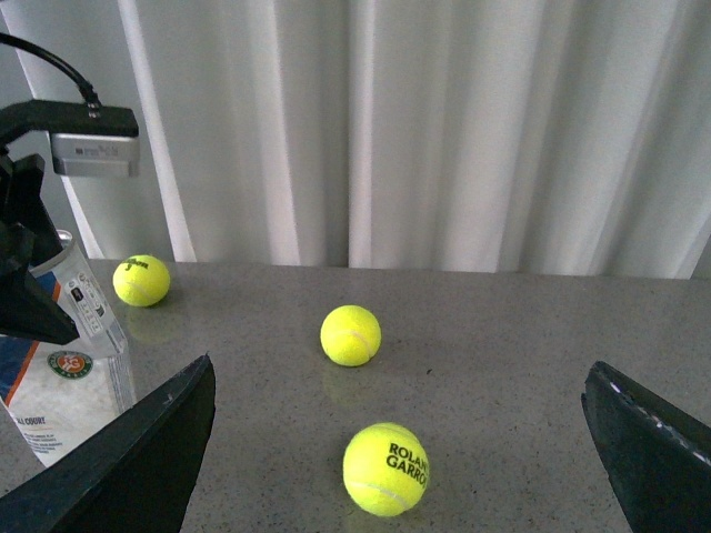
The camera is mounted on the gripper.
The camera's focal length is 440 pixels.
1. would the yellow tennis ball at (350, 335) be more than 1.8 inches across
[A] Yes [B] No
A
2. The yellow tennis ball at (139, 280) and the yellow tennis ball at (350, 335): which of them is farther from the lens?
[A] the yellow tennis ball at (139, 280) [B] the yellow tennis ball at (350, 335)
A
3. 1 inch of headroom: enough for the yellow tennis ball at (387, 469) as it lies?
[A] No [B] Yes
A
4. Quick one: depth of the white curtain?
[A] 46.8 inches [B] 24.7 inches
B
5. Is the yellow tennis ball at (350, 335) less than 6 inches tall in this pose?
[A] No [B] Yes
B
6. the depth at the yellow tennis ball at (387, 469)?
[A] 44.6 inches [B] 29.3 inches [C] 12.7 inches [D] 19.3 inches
C
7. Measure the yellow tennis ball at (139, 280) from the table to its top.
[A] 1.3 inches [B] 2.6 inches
B
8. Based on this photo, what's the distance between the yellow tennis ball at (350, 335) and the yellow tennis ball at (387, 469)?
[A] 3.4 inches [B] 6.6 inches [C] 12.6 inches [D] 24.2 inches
B
